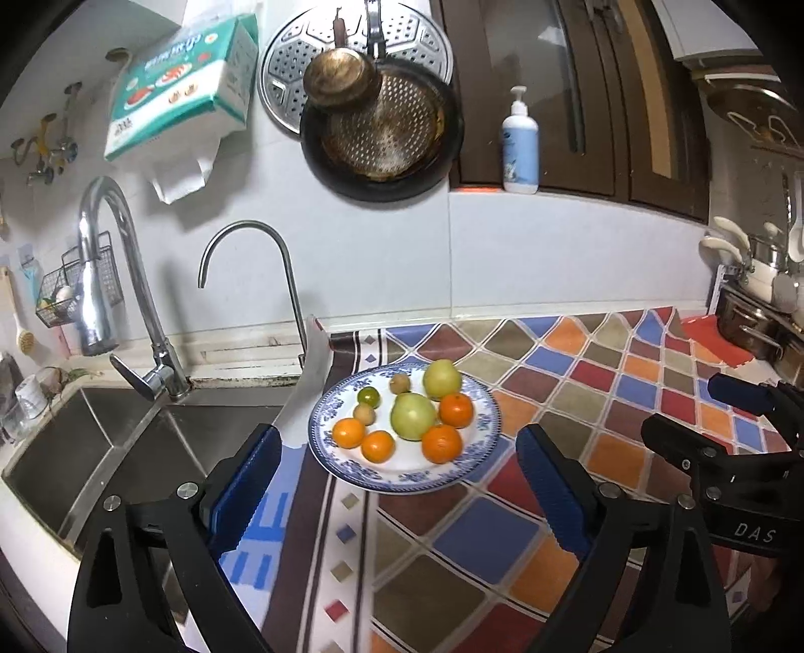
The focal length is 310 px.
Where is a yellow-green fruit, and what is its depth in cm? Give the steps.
Position in the image: (442, 379)
Endpoints: (424, 386), (458, 371)
Size in pixels = √((458 - 424)² + (386 - 371)²) = 37 px
Physical size ≈ 4.6 cm
Depth = focal length × physical size / size in pixels = 310 × 4.6 / 37 = 38.5 cm
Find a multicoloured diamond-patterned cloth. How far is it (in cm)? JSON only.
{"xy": [465, 567], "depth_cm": 19.0}
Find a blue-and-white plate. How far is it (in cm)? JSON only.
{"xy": [408, 472], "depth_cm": 27.9}
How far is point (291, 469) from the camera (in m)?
0.30
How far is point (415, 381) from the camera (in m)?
0.41
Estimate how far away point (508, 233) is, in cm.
44.5
